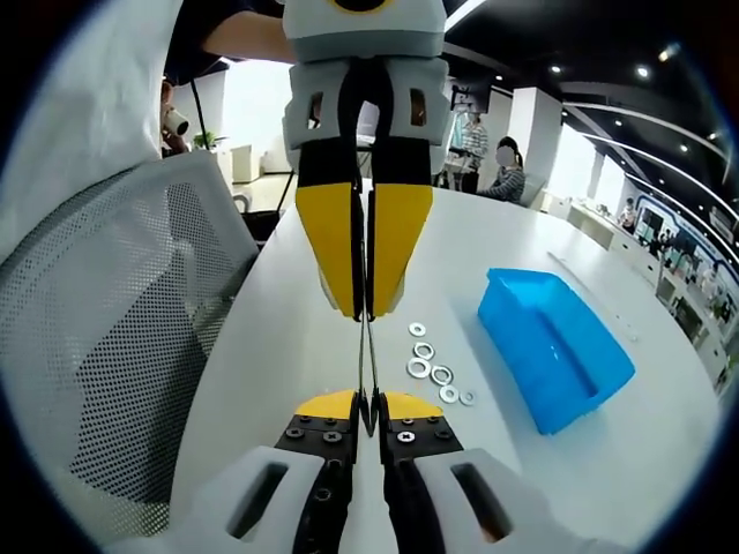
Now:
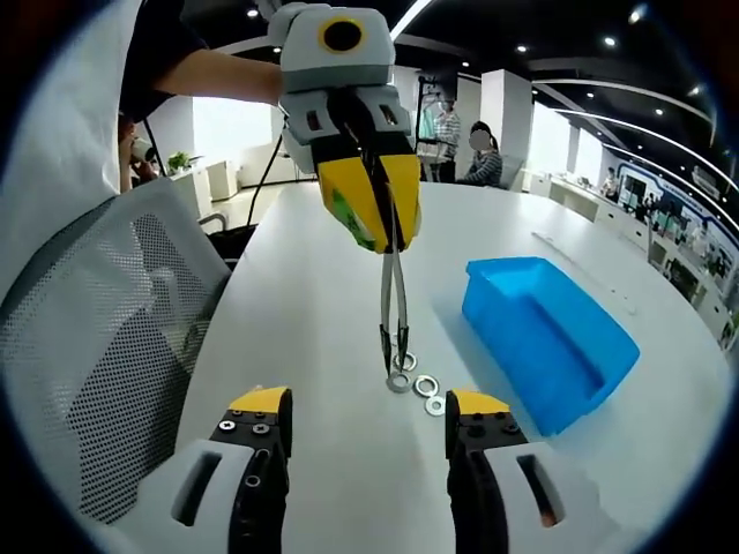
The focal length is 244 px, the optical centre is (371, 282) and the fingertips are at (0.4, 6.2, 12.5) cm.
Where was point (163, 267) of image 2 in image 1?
[185, 239]
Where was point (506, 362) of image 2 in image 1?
[513, 363]
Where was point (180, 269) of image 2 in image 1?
[210, 242]
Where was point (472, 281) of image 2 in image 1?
[491, 285]
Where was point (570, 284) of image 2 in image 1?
[578, 302]
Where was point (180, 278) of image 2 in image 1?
[207, 252]
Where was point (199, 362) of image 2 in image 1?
[218, 341]
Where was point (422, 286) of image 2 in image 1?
[443, 284]
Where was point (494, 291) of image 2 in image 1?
[510, 298]
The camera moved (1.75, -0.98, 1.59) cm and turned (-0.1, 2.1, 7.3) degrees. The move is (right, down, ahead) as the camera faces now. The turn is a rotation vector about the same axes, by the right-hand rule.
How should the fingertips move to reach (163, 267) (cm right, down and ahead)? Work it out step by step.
Match in image 1: (185, 239)
Lens distortion: too large to triangulate
Depth by eye ≈ 19.1 cm
Right of the camera ≈ -22.3 cm
Down from the camera ≈ -1.6 cm
From the fingertips = (right, down, depth) - fingertips = (-22.3, -1.6, 19.1) - (0.4, 6.2, 12.5) = (-22.7, -7.8, 6.6) cm
If I closed now, would that point be between the fingertips? no
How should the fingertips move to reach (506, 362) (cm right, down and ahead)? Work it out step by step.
Match in image 1: (513, 363)
Lens distortion: significant, but it mostly cancels in the depth
Corrected for the turn = (513, 363) rotated by (0.1, -2.1, -7.3) degrees = (510, 343)
Parallax in y = 343 - 362 = -19 px
Pixels from centre = 343 - 282 = 61 px
Depth = (focal length · move down - pixels from centre · move ahead) / parallax = (244 · (-0.98) - 61 · 1.59) / (-19) = (-239.12 - 96.99) / (-19) = -336.11 / (-19) = 17.7 cm
Right of the camera ≈ 11.5 cm
Down from the camera ≈ 6.9 cm
From the fingertips = (right, down, depth) - fingertips = (11.5, 6.9, 17.7) - (0.4, 6.2, 12.5) = (11.1, 0.7, 5.2) cm
If I closed now, would that point be between the fingertips? no
